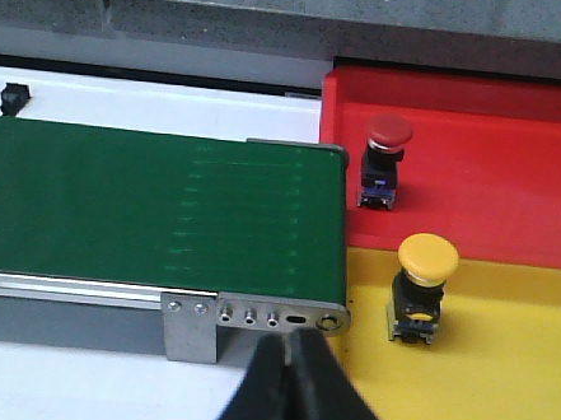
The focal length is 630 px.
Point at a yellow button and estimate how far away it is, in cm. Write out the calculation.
Pixel: (429, 257)
Edges: (408, 238), (447, 276)
Size in pixels = sqrt((447 - 408)^2 + (276 - 238)^2) = 54 px
Physical size: about 3.5 cm
Distance = focal length * physical size / size in pixels = 630 * 3.5 / 54 = 40.8 cm
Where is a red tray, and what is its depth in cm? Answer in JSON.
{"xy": [531, 173], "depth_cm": 57.9}
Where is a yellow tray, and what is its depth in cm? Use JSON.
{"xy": [547, 404], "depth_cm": 40.4}
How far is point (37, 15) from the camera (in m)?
0.604
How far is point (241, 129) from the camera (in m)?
0.607
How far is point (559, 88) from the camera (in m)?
0.619
